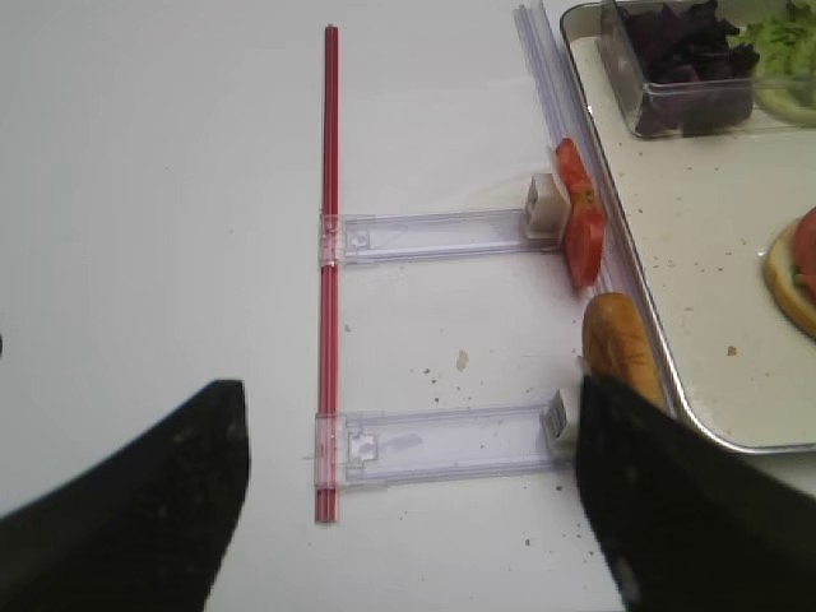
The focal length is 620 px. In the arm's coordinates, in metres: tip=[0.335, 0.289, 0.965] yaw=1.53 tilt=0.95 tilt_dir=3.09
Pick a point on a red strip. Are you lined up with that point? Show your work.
Red strip: pixel (327, 404)
Where the gripper would land if it went straight down: (404, 578)
Error right in the picture ≈ -0.043 m
Error up in the picture ≈ 0.087 m
Picture right, in the arm's axes = (cos(yaw), sin(yaw)) = (cos(1.53), sin(1.53)) = (0.041, 0.999)
Picture up, in the arm's axes = (-sin(yaw), cos(yaw)) = (-0.999, 0.041)
Move = error right × picture right + error up × picture up = -0.043 × (0.041, 0.999) + 0.087 × (-0.999, 0.041) = (-0.089, -0.039) m
Goal = tip + move = (0.335, 0.289) + (-0.089, -0.039) = (0.246, 0.250) m
Length of the move = √((-0.089)² + (-0.039)²) = 0.097 m
Lined up (within 0.02 m)? 0.097 ≥ 0.02, so no
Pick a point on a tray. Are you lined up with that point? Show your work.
Tray: pixel (704, 203)
Where the gripper would land if it went straight down: (404, 578)
Error right in the picture ≈ 0.198 m
Error up in the picture ≈ 0.222 m
Picture right, in the arm's axes = (cos(yaw), sin(yaw)) = (cos(1.53), sin(1.53)) = (0.041, 0.999)
Picture up, in the arm's axes = (-sin(yaw), cos(yaw)) = (-0.999, 0.041)
Move = error right × picture right + error up × picture up = 0.198 × (0.041, 0.999) + 0.222 × (-0.999, 0.041) = (-0.214, 0.207) m
Goal = tip + move = (0.335, 0.289) + (-0.214, 0.207) = (0.121, 0.496) m
Length of the move = √((-0.214)² + 0.207²) = 0.298 m
Lined up (within 0.02 m)? 0.298 ≥ 0.02, so no
